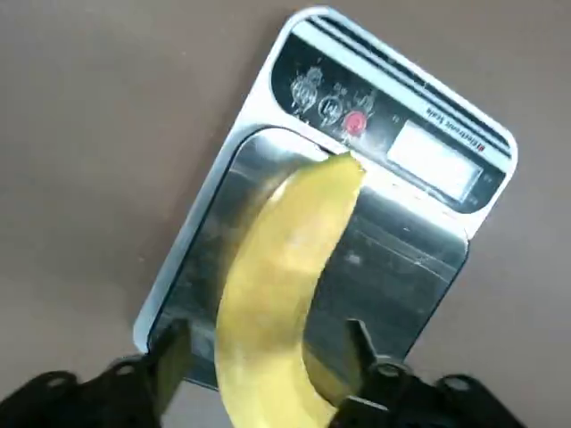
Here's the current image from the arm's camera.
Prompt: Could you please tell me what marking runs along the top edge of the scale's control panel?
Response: Light and dark stripes

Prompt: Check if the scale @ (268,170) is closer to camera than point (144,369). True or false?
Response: False.

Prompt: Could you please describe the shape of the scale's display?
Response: Rectangular

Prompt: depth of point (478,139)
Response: 18.9 cm.

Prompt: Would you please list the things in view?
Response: A banana, a digital scale and two dark gripper fingers are in view above a brownish surface.

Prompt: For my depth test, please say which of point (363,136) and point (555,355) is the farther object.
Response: Point (555,355).

